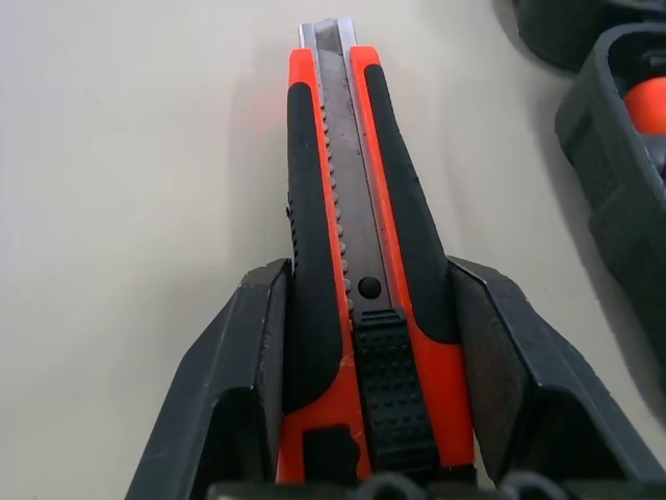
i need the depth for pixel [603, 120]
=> 0.112 meters
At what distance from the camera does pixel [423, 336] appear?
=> 0.081 meters
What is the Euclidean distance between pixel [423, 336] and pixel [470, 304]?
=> 0.011 meters
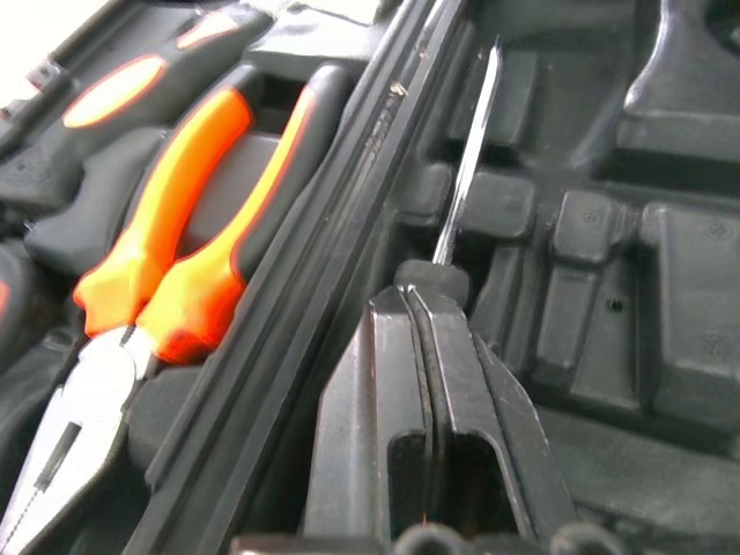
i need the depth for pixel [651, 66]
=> 0.131 meters
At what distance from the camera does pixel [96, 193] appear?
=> 0.140 meters
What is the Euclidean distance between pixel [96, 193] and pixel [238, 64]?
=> 0.070 meters
